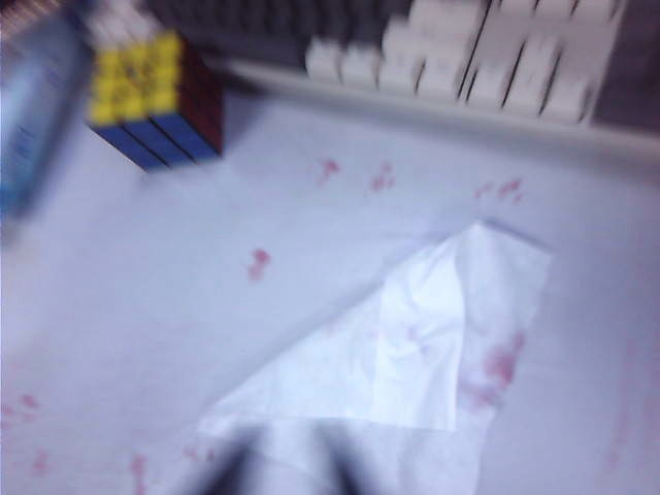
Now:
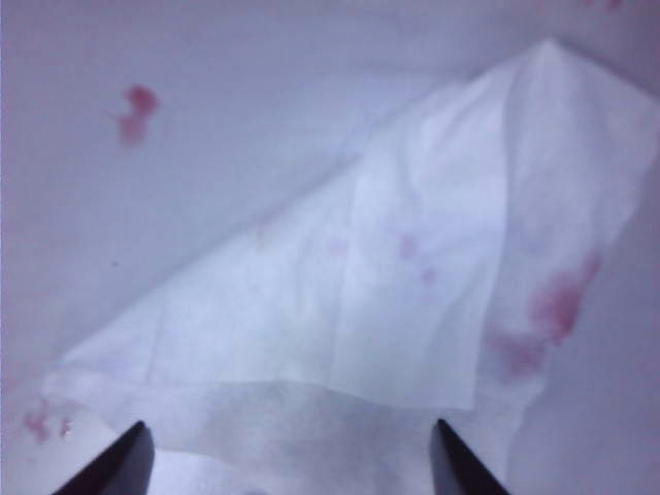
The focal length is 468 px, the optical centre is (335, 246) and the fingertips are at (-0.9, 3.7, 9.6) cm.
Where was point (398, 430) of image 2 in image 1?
[412, 445]
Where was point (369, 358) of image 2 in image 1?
[393, 401]
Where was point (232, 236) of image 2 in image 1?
[311, 330]
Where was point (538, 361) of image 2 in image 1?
[493, 400]
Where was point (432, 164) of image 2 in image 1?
[422, 287]
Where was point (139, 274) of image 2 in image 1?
[257, 355]
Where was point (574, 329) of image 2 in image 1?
[513, 380]
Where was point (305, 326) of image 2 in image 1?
[355, 382]
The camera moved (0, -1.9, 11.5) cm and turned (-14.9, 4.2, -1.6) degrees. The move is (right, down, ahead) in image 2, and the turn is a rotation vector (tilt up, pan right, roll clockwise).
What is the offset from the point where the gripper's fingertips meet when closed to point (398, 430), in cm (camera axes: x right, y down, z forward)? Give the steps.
In image 1: (412, 445)
Lens distortion: small
Without the rotation = (412, 445) rotated by (14.9, -4.2, 1.6) degrees = (369, 313)
Parallax in y = 313 - 430 = -117 px
Pixels from centre = 313 - 246 = 67 px
Depth = (focal length * move down - pixels from centre * move ahead) / parallax = (468 * (-1.9) - 67 * 11.5) / (-117) = (-889.2 - 770.5) / (-117) = -1659.7 / (-117) = 14.2 cm
Right of the camera = (x - centre x) * depth / focal length = (398 - 335) * 14.2 / 468 = 1.9 cm
Down from the camera = (y - centre y) * depth / focal length = (430 - 246) * 14.2 / 468 = 5.6 cm
Offset = (right, down, depth) - fingertips = (1.9, 5.6, 14.2) - (-0.9, 3.7, 9.6) = (2.8, 1.9, 4.6) cm
Would the fingertips close on that exact spot? no
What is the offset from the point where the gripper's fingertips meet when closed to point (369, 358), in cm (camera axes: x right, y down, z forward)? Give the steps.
In image 1: (393, 401)
Lens distortion: small
Without the rotation = (393, 401) rotated by (14.9, -4.2, 1.6) degrees = (354, 274)
Parallax in y = 274 - 358 = -84 px
Pixels from centre = 274 - 246 = 28 px
Depth = (focal length * move down - pixels from centre * move ahead) / parallax = (468 * (-1.9) - 28 * 11.5) / (-84) = (-889.2 - 322) / (-84) = -1211.2 / (-84) = 14.4 cm
Right of the camera = (x - centre x) * depth / focal length = (369 - 335) * 14.4 / 468 = 1.0 cm
Down from the camera = (y - centre y) * depth / focal length = (358 - 246) * 14.4 / 468 = 3.4 cm
Offset = (right, down, depth) - fingertips = (1.0, 3.4, 14.4) - (-0.9, 3.7, 9.6) = (1.9, -0.3, 4.8) cm
Would the fingertips close on that exact spot? no
